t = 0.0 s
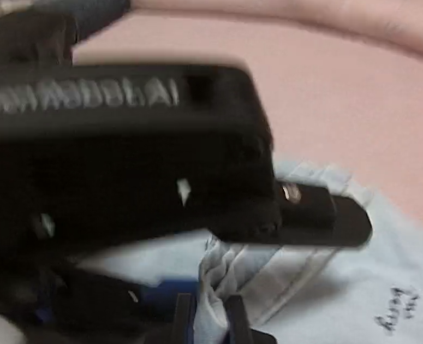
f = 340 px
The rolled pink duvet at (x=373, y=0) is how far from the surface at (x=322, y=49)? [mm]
104mm
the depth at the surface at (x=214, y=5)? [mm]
Looks like 432mm.
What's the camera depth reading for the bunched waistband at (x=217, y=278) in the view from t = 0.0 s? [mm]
It's 136mm away.
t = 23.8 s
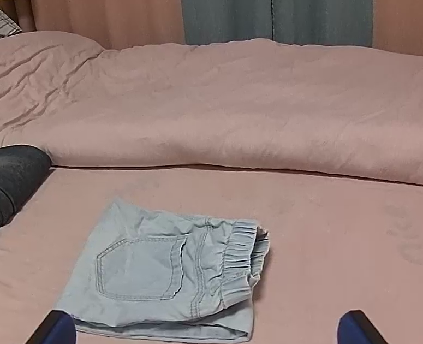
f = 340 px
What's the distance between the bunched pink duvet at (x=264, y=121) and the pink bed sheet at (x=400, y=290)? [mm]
The distance is about 333mm.
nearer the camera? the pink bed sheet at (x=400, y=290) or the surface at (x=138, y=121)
The pink bed sheet at (x=400, y=290).
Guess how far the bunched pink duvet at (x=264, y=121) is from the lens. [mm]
Estimated at 540mm.
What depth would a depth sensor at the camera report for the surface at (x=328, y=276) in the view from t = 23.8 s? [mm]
Roughly 341mm from the viewpoint.
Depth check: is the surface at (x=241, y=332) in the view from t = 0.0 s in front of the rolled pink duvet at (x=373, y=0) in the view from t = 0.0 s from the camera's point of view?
yes
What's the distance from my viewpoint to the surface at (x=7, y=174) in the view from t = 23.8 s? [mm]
About 519mm.
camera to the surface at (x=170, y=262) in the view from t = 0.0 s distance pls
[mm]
The surface at (x=170, y=262) in the view from t = 0.0 s sits about 158mm away.
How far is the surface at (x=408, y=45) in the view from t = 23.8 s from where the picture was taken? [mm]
1074mm, roughly.
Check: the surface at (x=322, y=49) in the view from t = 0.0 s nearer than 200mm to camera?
no
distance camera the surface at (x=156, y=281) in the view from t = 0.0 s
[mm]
Around 149mm.
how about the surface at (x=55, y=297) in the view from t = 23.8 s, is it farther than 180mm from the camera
yes
